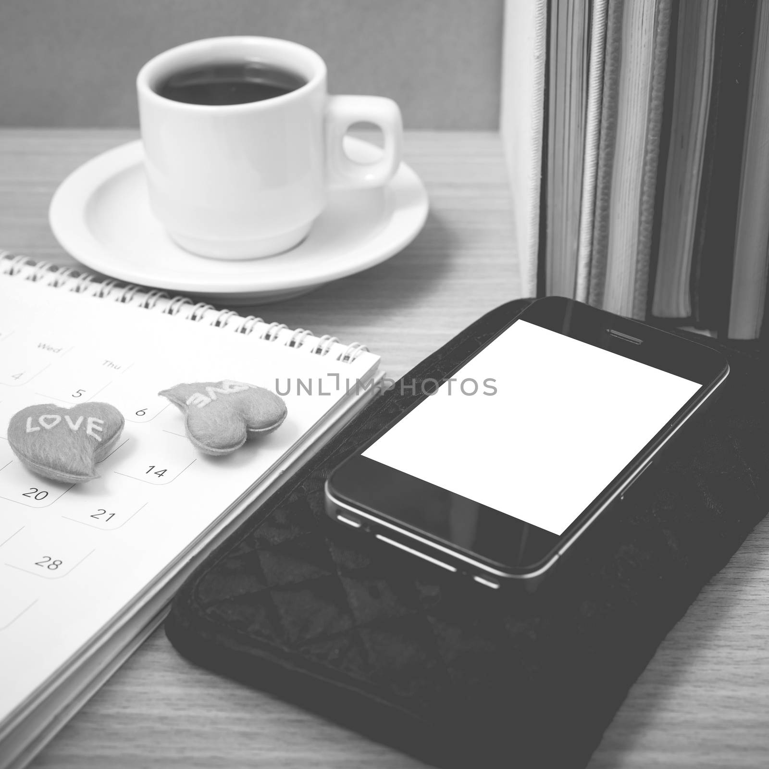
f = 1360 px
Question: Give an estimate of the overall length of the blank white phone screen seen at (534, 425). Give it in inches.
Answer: ~3.5 in

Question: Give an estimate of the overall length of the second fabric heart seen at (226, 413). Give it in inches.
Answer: ~1.3 in

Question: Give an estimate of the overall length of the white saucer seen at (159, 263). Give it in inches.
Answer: ~4.7 in

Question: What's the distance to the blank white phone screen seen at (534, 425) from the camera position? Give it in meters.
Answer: ~0.350 m

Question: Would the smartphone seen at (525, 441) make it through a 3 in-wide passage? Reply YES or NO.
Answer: YES

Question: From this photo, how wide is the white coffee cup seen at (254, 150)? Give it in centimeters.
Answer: ~8.1 cm

